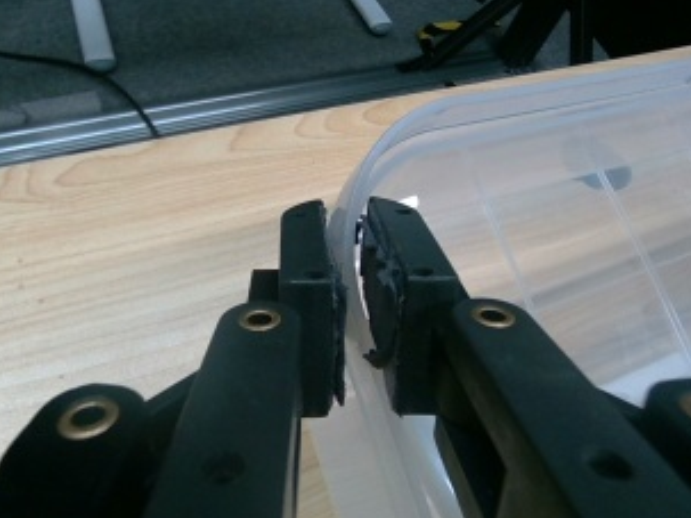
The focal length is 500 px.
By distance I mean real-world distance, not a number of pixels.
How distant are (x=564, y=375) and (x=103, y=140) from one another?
1162 mm

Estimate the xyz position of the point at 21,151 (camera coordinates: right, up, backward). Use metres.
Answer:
(-0.681, 0.226, -0.991)

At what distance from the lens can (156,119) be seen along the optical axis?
1.112 metres

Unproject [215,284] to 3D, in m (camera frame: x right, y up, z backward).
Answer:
(-0.063, -0.012, -0.234)

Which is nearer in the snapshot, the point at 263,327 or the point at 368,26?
the point at 263,327

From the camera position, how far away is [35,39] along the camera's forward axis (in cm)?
114.7

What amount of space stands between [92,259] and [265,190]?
0.311ft

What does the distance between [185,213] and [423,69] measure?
4.231 ft

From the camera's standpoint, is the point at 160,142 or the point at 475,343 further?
the point at 160,142

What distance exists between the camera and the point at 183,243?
0.792 ft

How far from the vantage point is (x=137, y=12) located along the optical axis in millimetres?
1279

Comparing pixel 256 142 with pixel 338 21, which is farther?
pixel 338 21

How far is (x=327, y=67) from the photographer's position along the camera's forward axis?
4.354ft

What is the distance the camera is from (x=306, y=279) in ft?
0.287

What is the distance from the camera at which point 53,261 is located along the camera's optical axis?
0.221 m

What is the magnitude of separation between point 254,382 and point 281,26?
1.483m

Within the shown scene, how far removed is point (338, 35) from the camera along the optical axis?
140.8 centimetres

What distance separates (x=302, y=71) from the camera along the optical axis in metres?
1.300

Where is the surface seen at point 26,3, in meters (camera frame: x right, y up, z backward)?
(-0.816, 0.654, -1.199)

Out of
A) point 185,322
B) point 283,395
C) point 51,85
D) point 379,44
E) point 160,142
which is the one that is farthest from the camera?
point 379,44

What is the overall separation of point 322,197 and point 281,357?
212mm

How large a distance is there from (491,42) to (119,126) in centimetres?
108.5

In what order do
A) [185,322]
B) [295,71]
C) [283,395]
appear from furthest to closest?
[295,71]
[185,322]
[283,395]
